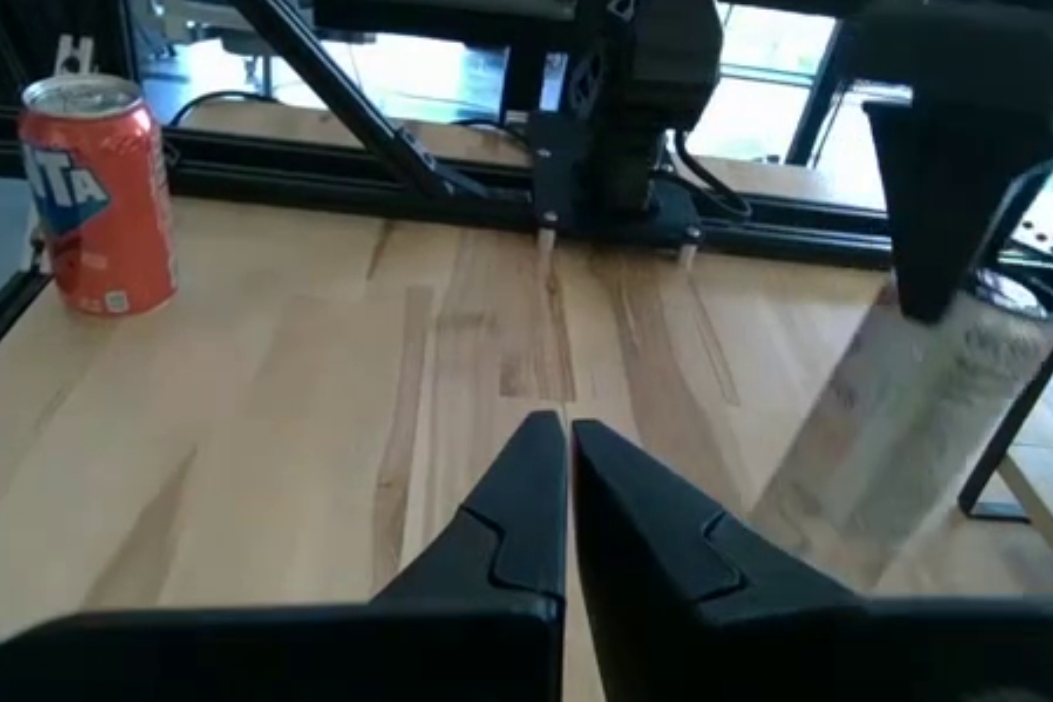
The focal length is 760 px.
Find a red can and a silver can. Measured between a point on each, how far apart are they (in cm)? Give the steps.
Red can: pixel (87, 125), depth ≈ 37.1 cm
Silver can: pixel (927, 383), depth ≈ 25.1 cm
Gap across the image ≈ 36.6 cm
Depth gap = 37.1 - 25.1 = 12.0 cm
Straight-line distance = √(gap across the image² + depth gap²) = √(36.6² + 12.0²) = 38.5 cm
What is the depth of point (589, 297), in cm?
52.2
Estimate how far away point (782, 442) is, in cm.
42.9
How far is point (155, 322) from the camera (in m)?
0.438
